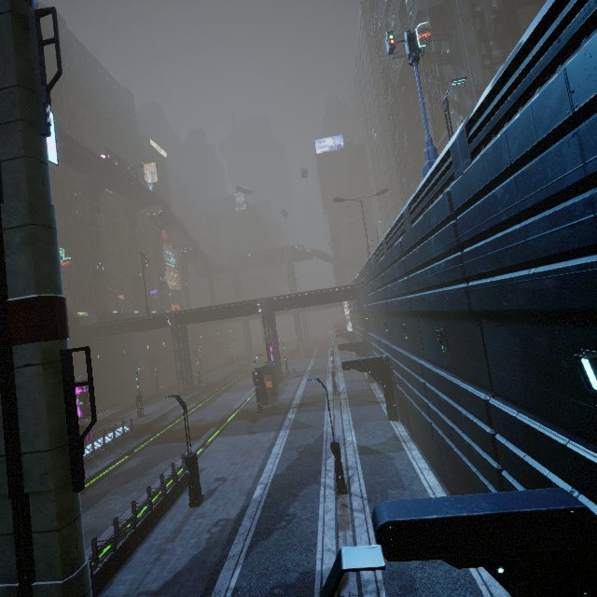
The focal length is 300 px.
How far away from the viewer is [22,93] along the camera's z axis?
756cm

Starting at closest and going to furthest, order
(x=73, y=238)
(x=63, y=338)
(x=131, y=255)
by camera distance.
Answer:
(x=63, y=338) < (x=73, y=238) < (x=131, y=255)

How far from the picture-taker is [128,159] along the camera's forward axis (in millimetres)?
78562

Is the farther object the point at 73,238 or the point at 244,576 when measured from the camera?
the point at 73,238

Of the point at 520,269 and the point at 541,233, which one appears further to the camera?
the point at 520,269

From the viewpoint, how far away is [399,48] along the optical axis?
37.2m

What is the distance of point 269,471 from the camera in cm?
1778

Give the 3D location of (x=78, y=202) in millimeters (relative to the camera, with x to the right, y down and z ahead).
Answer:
(-42730, -18598, 58062)

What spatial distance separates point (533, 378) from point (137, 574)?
15115 millimetres

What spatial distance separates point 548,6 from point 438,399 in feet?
38.5

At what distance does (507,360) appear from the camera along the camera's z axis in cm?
725

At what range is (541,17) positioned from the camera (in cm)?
527

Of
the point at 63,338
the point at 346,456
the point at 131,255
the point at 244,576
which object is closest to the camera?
the point at 63,338

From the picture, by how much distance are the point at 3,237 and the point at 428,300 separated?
43.4ft

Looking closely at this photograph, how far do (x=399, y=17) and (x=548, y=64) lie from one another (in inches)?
1997

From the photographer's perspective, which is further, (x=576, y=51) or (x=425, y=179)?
(x=425, y=179)

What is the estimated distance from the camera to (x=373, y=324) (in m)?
29.3

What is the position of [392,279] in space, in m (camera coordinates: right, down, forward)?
(5.52, -1.13, 17.58)

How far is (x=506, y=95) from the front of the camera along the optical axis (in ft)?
21.0

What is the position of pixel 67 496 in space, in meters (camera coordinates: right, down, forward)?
(-5.50, 4.72, 7.11)

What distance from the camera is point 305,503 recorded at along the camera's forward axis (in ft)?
46.9

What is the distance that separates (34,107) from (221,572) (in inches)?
623

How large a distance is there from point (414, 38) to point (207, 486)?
2521 centimetres
